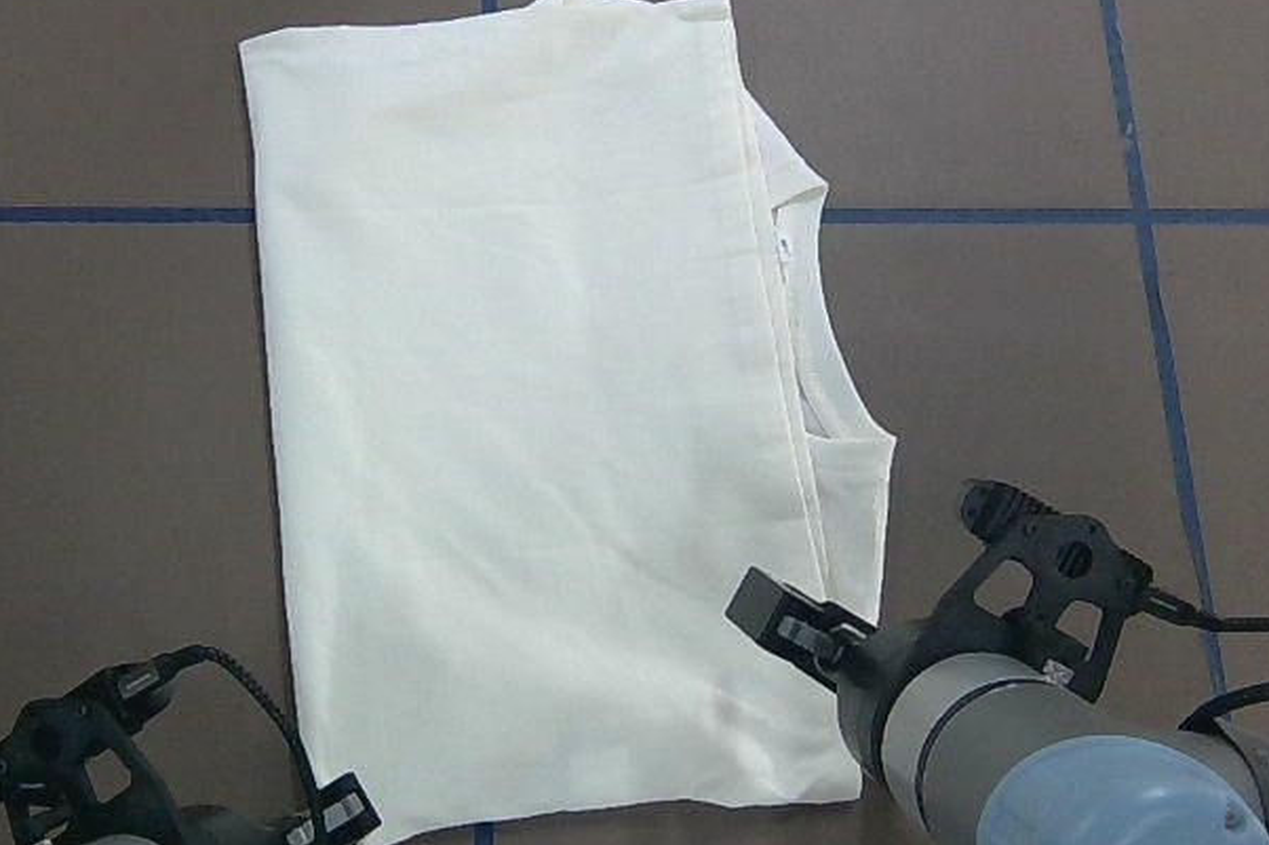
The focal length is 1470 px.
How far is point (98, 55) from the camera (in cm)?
93.4
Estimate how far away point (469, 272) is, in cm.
87.0
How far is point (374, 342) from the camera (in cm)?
85.7
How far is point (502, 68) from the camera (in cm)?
91.0
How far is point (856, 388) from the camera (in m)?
0.858
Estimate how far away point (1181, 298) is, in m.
0.887
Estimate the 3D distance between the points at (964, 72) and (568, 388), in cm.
33.6
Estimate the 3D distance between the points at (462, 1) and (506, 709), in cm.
45.6
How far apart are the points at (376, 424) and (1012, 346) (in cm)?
37.7
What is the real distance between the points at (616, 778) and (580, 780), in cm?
1.9
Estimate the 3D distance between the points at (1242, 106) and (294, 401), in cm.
62.1
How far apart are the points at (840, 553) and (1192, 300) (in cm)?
27.7
